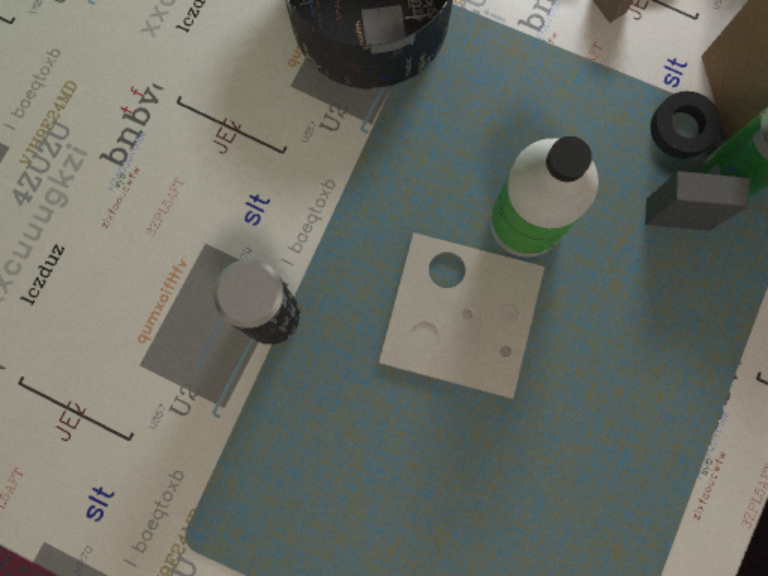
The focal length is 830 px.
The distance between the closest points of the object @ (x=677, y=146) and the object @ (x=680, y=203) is 1.7 inches.
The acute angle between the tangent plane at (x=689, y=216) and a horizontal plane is 90 degrees.
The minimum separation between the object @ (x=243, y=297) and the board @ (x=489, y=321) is 3.1 inches.
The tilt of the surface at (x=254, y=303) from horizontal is 0 degrees.
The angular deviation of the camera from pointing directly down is 10 degrees.
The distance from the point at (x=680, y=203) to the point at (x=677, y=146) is 3.7 inches.
